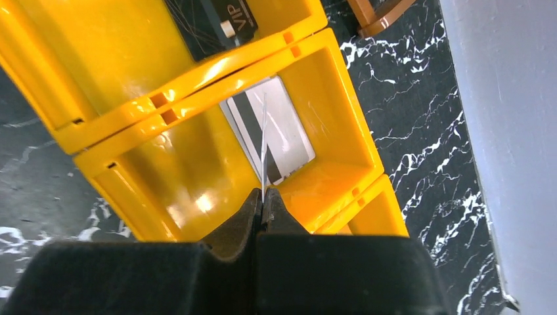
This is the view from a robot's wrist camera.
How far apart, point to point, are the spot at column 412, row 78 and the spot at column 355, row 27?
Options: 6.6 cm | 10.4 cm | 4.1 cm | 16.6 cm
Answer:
10.4 cm
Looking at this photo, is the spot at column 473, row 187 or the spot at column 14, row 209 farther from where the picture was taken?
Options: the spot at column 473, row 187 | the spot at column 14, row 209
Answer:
the spot at column 473, row 187
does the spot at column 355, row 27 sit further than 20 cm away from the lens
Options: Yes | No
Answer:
Yes
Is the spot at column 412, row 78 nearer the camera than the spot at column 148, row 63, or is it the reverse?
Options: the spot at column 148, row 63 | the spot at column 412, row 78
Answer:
the spot at column 148, row 63
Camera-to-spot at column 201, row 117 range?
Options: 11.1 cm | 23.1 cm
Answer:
23.1 cm
